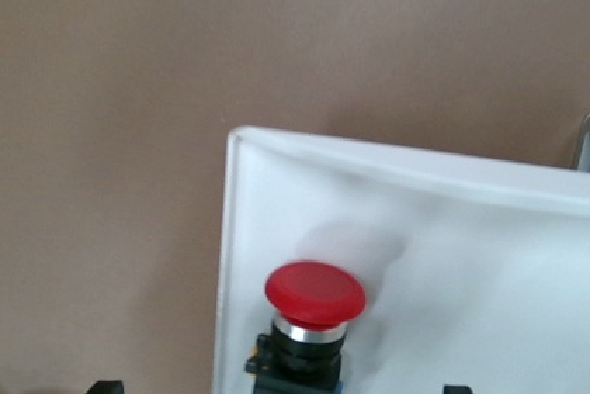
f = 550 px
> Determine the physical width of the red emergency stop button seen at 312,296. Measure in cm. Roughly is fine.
4 centimetres
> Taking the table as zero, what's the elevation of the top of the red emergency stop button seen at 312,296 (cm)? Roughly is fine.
17 centimetres
